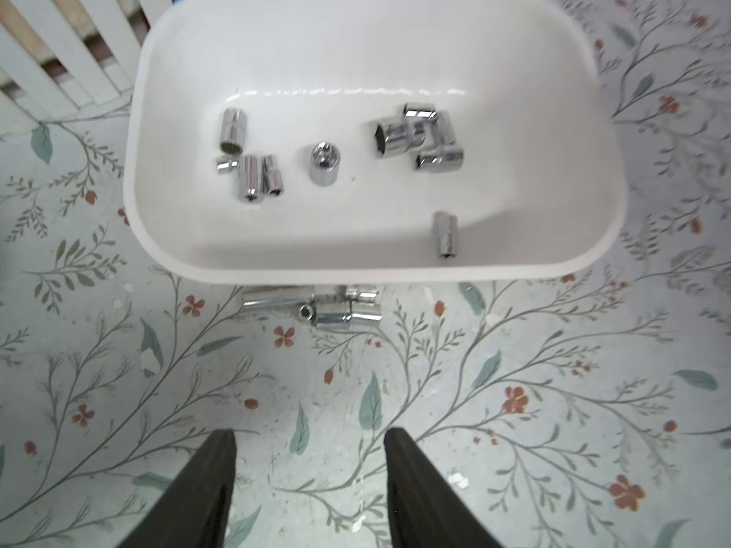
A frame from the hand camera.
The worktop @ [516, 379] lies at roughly 8.1 in from the camera.
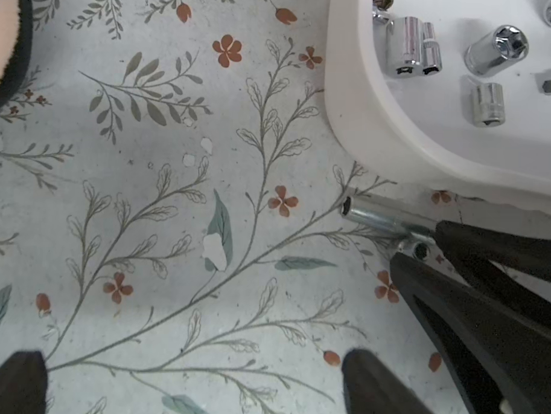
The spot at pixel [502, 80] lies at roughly 9.3 in from the camera.
